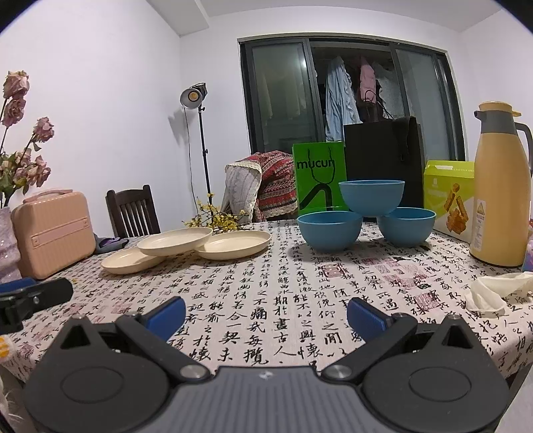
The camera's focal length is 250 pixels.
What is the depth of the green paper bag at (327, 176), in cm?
83.3
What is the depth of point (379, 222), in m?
0.517
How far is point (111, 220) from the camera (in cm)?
107.2
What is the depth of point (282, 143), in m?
2.236
